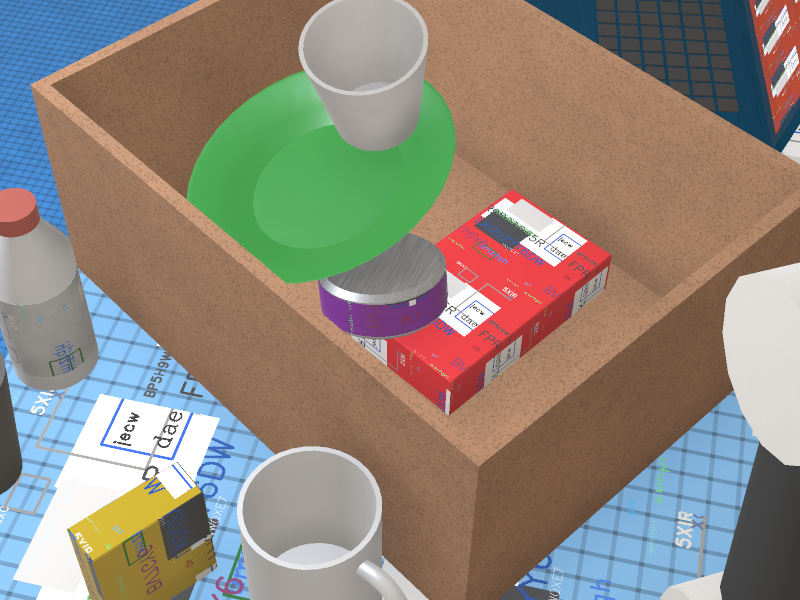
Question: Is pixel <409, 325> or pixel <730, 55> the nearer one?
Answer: pixel <409, 325>

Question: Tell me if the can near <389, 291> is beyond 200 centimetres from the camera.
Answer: no

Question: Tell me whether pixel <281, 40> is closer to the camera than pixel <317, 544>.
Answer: no

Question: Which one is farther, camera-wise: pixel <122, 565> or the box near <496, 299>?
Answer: the box near <496, 299>

